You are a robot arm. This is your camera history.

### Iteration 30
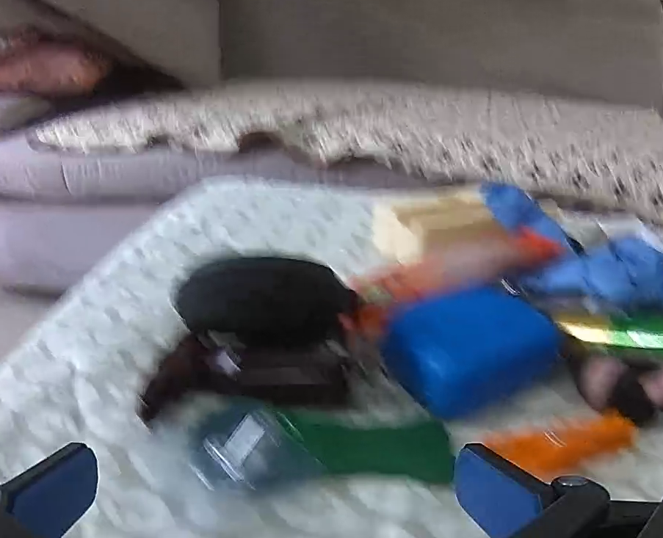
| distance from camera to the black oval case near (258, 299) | 211 millimetres |
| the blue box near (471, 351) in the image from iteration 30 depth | 214 millimetres |

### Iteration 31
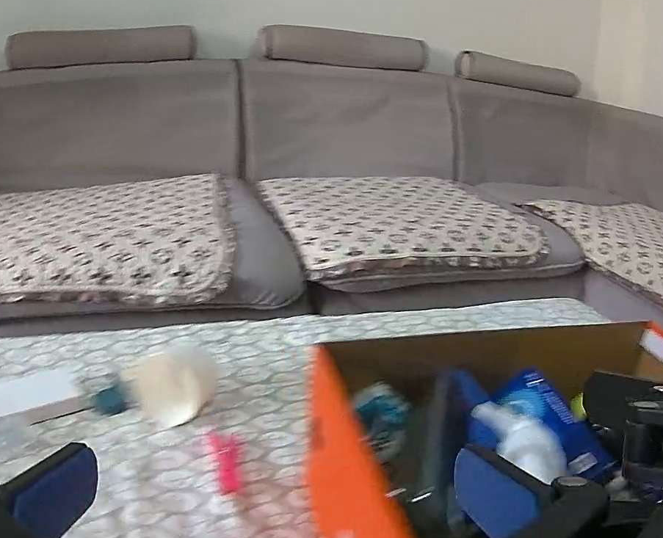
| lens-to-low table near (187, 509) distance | 313 millimetres |
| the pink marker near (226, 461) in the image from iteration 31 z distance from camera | 353 millimetres |
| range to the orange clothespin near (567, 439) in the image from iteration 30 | 191 millimetres |
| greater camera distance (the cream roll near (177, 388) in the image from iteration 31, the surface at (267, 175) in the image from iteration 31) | The surface at (267, 175) in the image from iteration 31 |
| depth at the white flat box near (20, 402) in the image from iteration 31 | 373 millimetres |
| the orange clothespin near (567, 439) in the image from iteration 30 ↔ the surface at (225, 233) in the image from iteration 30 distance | 265 millimetres |
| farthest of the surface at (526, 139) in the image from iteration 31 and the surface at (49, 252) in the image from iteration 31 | The surface at (526, 139) in the image from iteration 31 |
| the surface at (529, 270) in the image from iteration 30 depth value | 263 millimetres |
